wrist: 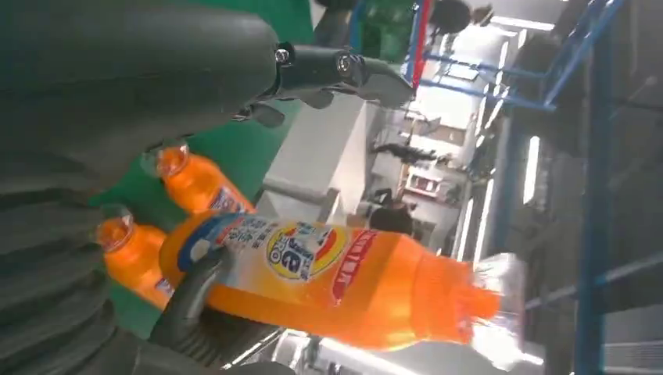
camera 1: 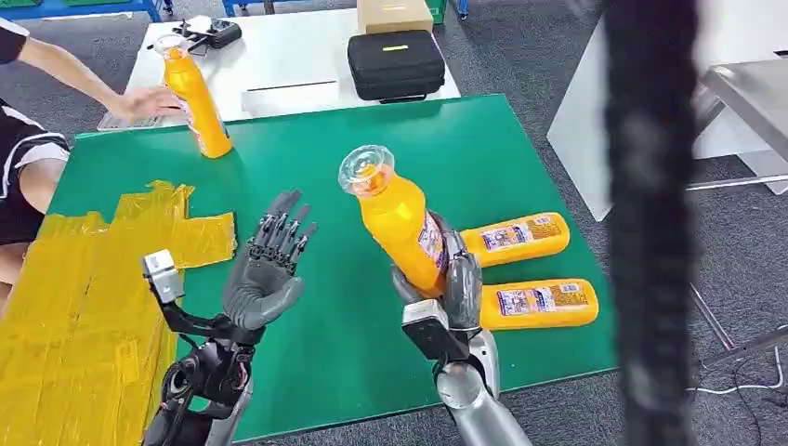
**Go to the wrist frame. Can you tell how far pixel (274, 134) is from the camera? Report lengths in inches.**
28.4in

